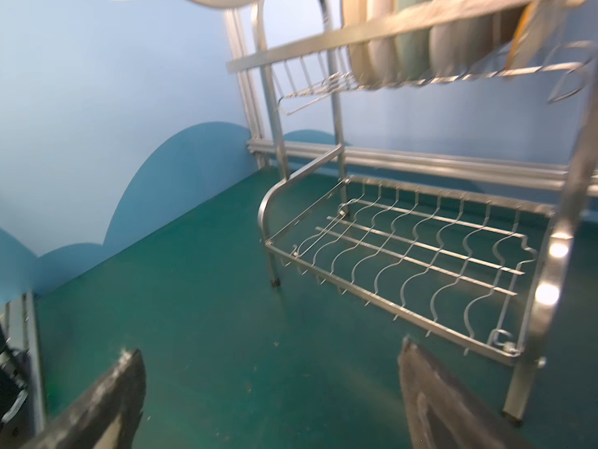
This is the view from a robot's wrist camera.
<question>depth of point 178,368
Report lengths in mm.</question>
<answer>371mm</answer>
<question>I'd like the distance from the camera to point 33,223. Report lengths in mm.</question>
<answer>529mm</answer>
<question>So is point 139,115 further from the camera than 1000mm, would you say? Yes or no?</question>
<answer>no</answer>
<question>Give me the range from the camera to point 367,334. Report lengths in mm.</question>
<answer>385mm</answer>
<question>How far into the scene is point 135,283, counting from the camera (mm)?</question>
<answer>539mm</answer>
